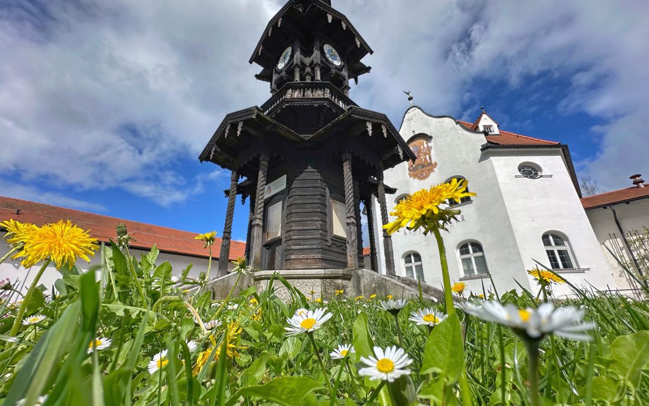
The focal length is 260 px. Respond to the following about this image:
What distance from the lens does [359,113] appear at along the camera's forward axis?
680 cm

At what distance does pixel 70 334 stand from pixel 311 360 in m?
0.94

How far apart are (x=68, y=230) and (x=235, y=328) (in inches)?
33.7

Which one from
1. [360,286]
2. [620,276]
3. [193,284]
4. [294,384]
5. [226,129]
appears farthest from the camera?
[620,276]

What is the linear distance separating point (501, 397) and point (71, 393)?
79cm

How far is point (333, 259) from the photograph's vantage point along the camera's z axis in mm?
7180

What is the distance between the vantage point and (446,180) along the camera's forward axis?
13.9 meters

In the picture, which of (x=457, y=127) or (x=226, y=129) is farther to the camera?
(x=457, y=127)

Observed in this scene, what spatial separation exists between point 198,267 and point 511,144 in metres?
18.7

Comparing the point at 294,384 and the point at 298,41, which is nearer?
the point at 294,384

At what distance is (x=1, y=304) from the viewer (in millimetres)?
1281

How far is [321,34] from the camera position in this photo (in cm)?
1016

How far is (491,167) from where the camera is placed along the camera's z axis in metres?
12.9

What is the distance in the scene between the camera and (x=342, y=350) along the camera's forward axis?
0.86m

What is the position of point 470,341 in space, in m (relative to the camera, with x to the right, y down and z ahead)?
(0.67, 0.63, 1.21)

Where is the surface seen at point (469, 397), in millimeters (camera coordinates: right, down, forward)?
(289, 390, 530)

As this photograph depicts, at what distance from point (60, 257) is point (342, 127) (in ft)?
22.3

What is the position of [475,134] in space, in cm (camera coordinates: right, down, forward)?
(803, -366, 1414)

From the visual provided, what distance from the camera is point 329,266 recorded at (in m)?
6.99

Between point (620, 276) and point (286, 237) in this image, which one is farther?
point (620, 276)

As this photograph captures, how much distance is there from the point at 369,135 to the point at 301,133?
2.46 meters

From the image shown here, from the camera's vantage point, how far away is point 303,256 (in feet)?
22.8

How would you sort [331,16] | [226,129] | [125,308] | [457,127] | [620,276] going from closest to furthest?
[125,308], [226,129], [331,16], [620,276], [457,127]
